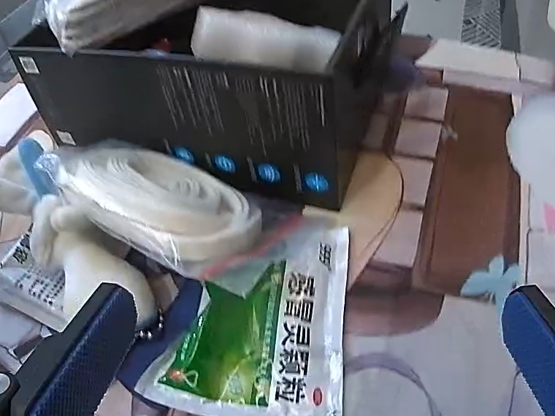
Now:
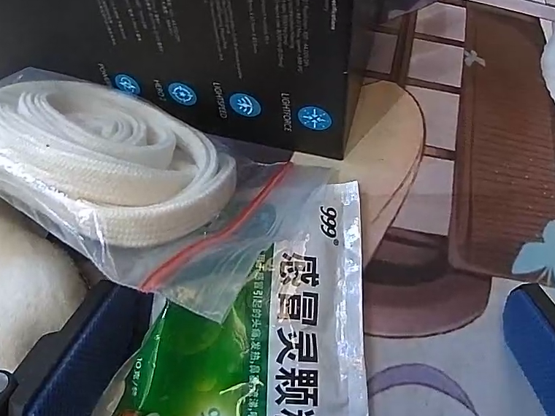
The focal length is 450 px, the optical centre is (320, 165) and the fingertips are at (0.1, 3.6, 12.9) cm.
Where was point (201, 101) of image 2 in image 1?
[238, 169]
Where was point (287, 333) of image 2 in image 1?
[289, 325]
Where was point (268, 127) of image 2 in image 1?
[285, 188]
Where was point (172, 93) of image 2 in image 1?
[217, 163]
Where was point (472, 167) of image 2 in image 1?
[437, 216]
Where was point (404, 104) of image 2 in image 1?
[388, 170]
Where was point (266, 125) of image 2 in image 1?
[283, 187]
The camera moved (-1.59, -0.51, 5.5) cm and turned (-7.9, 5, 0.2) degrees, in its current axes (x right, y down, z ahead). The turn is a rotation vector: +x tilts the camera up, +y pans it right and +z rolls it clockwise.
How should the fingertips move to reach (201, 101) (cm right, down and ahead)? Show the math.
Match in image 1: (238, 169)
Lens distortion: small
With the camera's turn undone = (238, 169) rotated by (7.9, -5, -0.2) degrees = (196, 106)
Disparity in x = 196 - 201 = -5 px, too small to triangulate
Depth ≈ 13.5 cm
Right of the camera ≈ -3.7 cm
Down from the camera ≈ -2.0 cm
From the fingertips = (right, down, depth) - fingertips = (-3.7, -2.0, 13.5) - (0.1, 3.6, 12.9) = (-3.8, -5.6, 0.6) cm
Would closing now pinch that exact spot? no
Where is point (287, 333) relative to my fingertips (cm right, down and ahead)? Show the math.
Match in image 1: (289, 325)
Lens distortion: small
With the camera's turn undone = (289, 325) rotated by (7.9, -5, -0.2) degrees = (252, 259)
Disparity in y = 259 - 333 = -74 px
Pixels from centre = 259 - 165 = 94 px
Depth = (focal length * move down - pixels from centre * move ahead) / disparity = (450 * (-0.51) - 94 * 5.5) / (-74) = (-229.5 - 517) / (-74) = -746.5 / (-74) = 10.1 cm
Right of the camera ≈ -0.8 cm
Down from the camera ≈ 4.0 cm
From the fingertips = (right, down, depth) - fingertips = (-0.8, 4.0, 10.1) - (0.1, 3.6, 12.9) = (-0.9, 0.4, -2.8) cm
Would closing now pinch that exact spot? maybe
